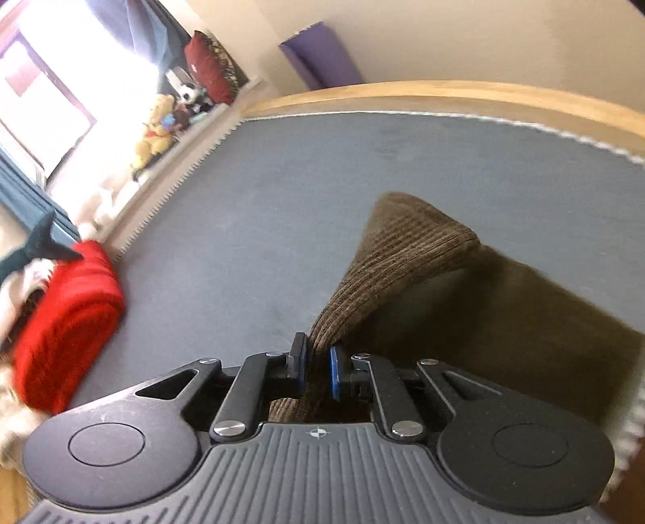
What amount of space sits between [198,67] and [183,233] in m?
0.89

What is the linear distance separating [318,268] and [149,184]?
3.739 ft

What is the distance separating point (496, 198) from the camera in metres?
0.34

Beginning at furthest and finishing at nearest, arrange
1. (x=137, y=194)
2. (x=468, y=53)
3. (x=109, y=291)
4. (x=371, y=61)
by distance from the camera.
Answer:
(x=137, y=194) > (x=371, y=61) > (x=109, y=291) > (x=468, y=53)

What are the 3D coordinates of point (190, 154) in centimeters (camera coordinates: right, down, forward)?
(-58.5, -53.2, 125.3)

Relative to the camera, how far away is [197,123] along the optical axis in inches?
48.65

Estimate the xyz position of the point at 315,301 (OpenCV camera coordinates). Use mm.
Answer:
(-3, 44, 418)

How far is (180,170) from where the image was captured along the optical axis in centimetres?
125.4

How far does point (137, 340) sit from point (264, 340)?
0.47 meters

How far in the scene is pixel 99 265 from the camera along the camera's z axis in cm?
91.8

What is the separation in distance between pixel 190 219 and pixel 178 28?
1.27 metres

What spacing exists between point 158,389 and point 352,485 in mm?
59

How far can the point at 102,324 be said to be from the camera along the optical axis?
0.75 meters

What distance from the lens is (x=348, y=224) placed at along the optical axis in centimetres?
47.1

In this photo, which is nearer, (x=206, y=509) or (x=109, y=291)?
(x=206, y=509)

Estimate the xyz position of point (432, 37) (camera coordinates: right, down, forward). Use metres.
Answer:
(0.366, -0.732, 0.696)

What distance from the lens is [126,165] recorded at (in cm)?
135.9

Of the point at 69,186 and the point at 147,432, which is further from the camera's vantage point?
the point at 69,186

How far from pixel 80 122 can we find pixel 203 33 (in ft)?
4.28

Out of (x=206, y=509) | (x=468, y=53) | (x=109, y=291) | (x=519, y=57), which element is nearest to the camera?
(x=206, y=509)

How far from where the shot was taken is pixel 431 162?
1.453 ft

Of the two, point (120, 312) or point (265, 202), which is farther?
point (120, 312)

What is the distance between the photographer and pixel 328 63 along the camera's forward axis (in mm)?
973
